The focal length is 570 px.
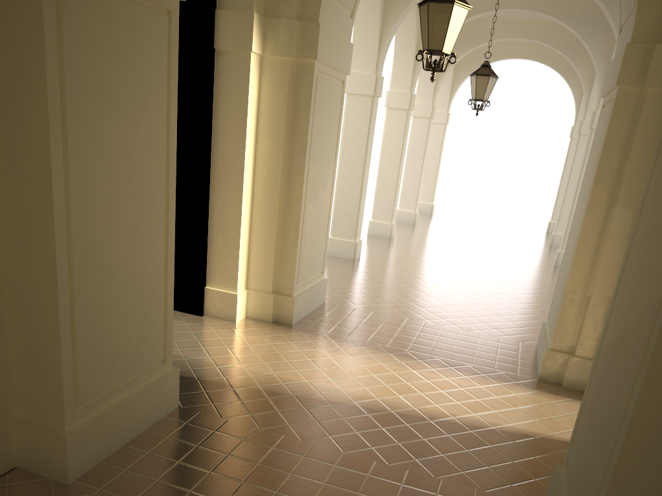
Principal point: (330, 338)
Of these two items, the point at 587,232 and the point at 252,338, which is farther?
the point at 252,338

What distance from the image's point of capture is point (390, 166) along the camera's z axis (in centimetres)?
1613

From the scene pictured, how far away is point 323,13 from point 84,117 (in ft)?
15.0

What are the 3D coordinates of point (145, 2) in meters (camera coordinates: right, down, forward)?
(-1.35, -2.44, 4.12)

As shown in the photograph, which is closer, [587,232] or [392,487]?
[392,487]

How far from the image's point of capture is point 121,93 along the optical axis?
13.2ft

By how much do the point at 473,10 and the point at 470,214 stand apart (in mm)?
11638

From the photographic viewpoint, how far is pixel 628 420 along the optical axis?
2935 millimetres

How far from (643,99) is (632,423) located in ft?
16.1

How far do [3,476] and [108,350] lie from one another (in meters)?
1.22

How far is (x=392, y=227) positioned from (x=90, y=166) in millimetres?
13342

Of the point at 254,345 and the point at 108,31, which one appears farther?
the point at 254,345

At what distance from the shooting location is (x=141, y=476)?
4.52m

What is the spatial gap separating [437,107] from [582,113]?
5.34 m

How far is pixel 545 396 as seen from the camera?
6.94m

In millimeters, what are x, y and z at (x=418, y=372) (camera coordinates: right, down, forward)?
(1117, 435, 7221)

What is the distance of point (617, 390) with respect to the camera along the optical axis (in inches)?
130

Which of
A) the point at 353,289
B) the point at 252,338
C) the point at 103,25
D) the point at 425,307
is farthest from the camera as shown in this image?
the point at 353,289

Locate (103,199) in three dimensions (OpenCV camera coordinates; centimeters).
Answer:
(-164, -100, 409)

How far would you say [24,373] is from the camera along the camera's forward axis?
13.7 ft

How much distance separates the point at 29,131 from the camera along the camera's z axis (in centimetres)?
355

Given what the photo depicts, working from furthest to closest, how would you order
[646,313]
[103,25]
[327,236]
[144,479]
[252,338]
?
[327,236], [252,338], [144,479], [103,25], [646,313]

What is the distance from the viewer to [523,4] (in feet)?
45.9
